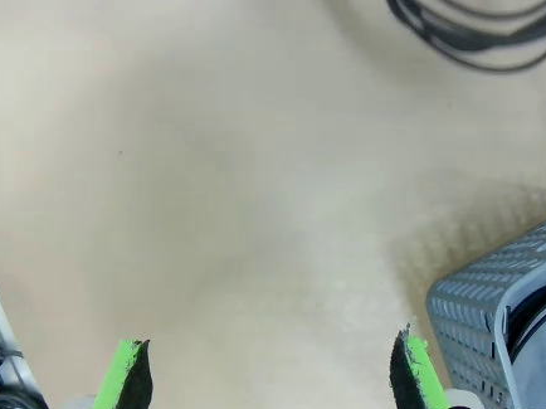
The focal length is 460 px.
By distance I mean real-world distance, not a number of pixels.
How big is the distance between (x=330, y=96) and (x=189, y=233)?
0.147 metres

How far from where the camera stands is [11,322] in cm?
31.5

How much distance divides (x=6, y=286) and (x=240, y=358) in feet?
0.640

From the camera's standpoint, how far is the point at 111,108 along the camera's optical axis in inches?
13.02

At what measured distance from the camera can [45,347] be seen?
0.315 m

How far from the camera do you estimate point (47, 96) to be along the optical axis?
0.329 meters

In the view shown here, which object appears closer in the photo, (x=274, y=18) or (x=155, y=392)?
(x=155, y=392)

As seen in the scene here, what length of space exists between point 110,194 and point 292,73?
0.165 meters

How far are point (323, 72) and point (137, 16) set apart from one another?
0.157m

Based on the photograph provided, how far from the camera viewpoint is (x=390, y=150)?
1.107 feet

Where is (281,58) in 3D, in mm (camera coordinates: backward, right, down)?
(-339, 6, -112)

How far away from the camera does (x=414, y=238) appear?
33.3cm

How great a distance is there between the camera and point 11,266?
1.044ft

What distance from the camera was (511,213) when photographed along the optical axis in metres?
0.338

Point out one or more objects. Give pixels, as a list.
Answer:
- held cable (477,4)

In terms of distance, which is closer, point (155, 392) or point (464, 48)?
point (155, 392)

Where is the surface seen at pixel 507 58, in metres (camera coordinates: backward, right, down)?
(-0.348, 0.204, -0.129)
